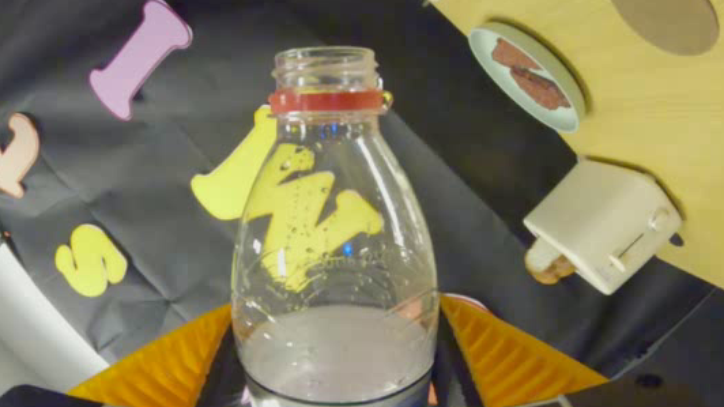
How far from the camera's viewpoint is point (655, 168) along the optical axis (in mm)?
493

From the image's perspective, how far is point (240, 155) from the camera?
86.7 centimetres

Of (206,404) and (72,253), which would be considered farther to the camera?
(72,253)

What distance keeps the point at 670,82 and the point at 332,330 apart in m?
0.376

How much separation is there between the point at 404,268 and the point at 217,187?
853 millimetres

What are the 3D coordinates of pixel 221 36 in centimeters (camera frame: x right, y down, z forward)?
(-28.0, -37.4, 79.3)

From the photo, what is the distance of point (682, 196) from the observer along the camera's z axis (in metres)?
0.478

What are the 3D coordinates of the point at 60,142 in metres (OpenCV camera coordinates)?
(-0.759, -0.146, 0.934)

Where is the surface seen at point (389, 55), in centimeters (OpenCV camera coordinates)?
(5.3, -30.1, 75.3)

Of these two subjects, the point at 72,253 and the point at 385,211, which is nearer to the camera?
the point at 385,211

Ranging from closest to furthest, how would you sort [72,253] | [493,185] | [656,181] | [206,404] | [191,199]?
[206,404], [656,181], [493,185], [191,199], [72,253]

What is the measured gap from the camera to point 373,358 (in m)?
0.104

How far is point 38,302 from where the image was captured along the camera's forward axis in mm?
1161

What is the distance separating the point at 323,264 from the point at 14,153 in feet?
4.305

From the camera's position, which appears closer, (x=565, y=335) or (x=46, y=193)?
(x=565, y=335)

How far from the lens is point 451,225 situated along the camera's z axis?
0.829m

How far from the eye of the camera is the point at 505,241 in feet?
2.699

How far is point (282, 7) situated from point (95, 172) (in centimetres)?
63.4

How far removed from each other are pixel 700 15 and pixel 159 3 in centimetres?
94.8

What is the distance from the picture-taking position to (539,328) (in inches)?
34.44

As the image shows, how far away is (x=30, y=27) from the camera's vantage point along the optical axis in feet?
2.777

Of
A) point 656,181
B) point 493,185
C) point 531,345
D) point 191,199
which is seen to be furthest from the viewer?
point 191,199

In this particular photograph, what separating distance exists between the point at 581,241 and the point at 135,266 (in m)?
0.975
